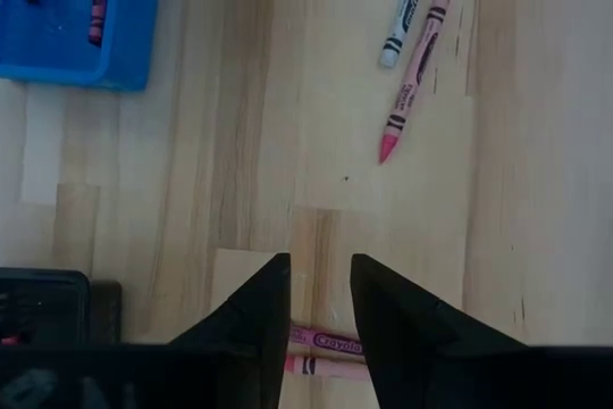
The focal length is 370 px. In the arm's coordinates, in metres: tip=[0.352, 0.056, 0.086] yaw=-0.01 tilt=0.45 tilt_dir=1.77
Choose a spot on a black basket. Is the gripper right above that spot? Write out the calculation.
Black basket: at (8, 306)
Going straight down, the gripper lands at: (330, 258)
Gap right in the picture ~ -0.185 m
Gap up in the picture ~ -0.028 m
Picture right, in the arm's axes = (cos(yaw), sin(yaw)) = (cos(-0.01), sin(-0.01)) = (1.000, -0.010)
Picture up, in the arm's axes = (-sin(yaw), cos(yaw)) = (0.010, 1.000)
Move = gap right * picture right + gap up * picture up = -0.185 * (1.000, -0.010) + (-0.028) * (0.010, 1.000) = (-0.185, -0.026) m
Target = tip + move = (0.352, 0.056) + (-0.185, -0.026) = (0.167, 0.030) m
Length of the move = sqrt((-0.185)**2 + (-0.026)**2) = 0.187 m
Lined up (within 0.02 m)? 0.187 >= 0.02, so no
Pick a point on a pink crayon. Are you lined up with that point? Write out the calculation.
Pink crayon: at (325, 342)
Going straight down, the gripper lands at: (330, 258)
Gap right in the picture ~ -0.003 m
Gap up in the picture ~ -0.044 m
Picture right, in the arm's axes = (cos(yaw), sin(yaw)) = (cos(-0.01), sin(-0.01)) = (1.000, -0.010)
Picture up, in the arm's axes = (-sin(yaw), cos(yaw)) = (0.010, 1.000)
Move = gap right * picture right + gap up * picture up = -0.003 * (1.000, -0.010) + (-0.044) * (0.010, 1.000) = (-0.003, -0.044) m
Target = tip + move = (0.352, 0.056) + (-0.003, -0.044) = (0.349, 0.012) m
Length of the move = sqrt((-0.003)**2 + (-0.044)**2) = 0.044 m
Lined up (within 0.02 m)? 0.044 >= 0.02, so no
